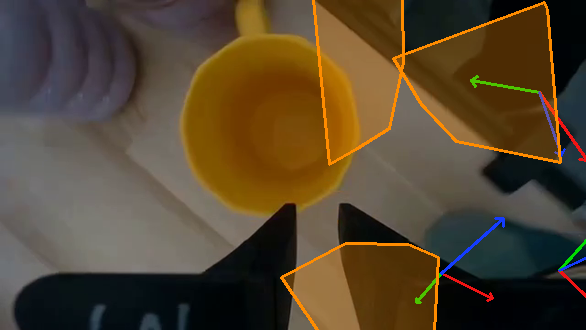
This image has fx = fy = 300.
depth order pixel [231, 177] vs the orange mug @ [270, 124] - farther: the orange mug @ [270, 124]
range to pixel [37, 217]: 11 inches
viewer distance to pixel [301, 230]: 10 inches
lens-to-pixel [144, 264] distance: 11 inches
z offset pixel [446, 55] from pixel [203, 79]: 3 inches
